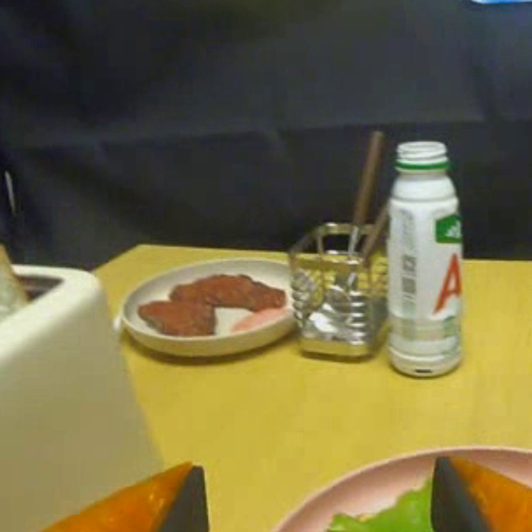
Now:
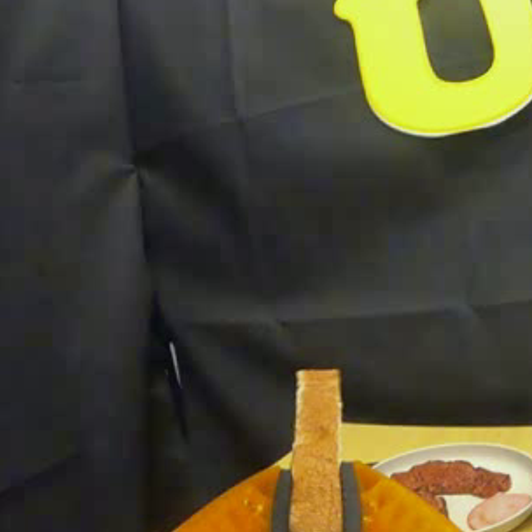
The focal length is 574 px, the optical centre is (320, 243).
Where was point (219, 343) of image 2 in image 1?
[47, 168]
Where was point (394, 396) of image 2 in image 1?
[203, 221]
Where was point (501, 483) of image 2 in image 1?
[274, 299]
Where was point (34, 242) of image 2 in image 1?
out of view
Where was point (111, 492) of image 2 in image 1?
out of view
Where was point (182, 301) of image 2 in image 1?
[14, 127]
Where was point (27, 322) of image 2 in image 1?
out of view
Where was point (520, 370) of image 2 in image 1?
[321, 197]
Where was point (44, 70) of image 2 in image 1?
out of view
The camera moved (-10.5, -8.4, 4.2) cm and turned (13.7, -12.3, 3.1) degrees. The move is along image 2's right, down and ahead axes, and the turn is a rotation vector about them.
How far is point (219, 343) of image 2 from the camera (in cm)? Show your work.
Match in image 1: (47, 168)
Lens distortion: too large to triangulate
Depth by eye ≈ 99.7 cm
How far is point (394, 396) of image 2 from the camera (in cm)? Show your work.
Match in image 1: (203, 221)
Lens distortion: too large to triangulate
Depth by eye ≈ 84.2 cm
